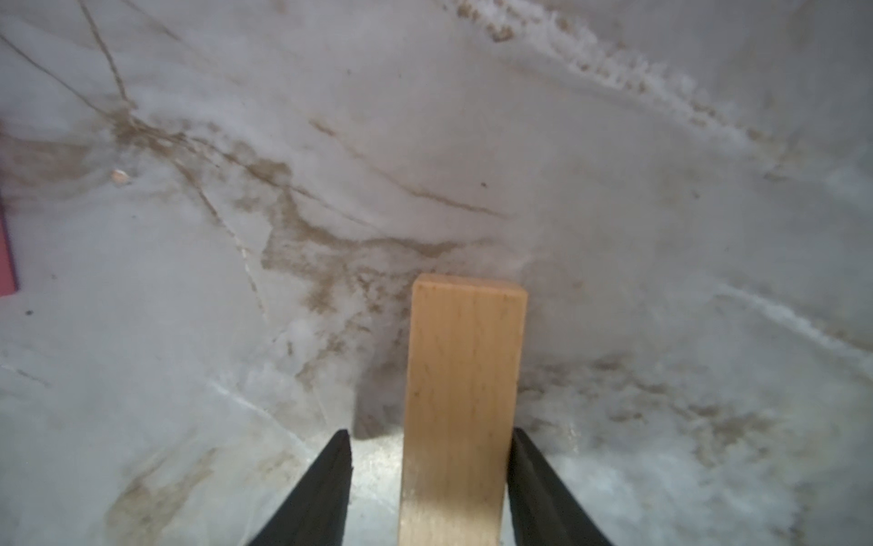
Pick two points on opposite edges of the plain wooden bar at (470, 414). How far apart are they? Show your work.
Actual size ≈ 2.9 cm
Endpoints: (405, 409), (513, 418)
Size in pixels = √((513 - 405)² + (418 - 409)²) = 108 px
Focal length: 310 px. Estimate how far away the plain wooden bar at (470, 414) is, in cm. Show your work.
Depth = focal length × actual size / size in pixels = 310 × 2.9 / 108 = 8.3 cm
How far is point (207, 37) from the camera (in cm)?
8.8
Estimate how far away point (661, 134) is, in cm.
8.2
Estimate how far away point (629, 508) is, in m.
0.098
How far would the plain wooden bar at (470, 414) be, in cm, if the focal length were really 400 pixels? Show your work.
Depth = focal length × actual size / size in pixels = 400 × 2.9 / 108 = 10.7 cm
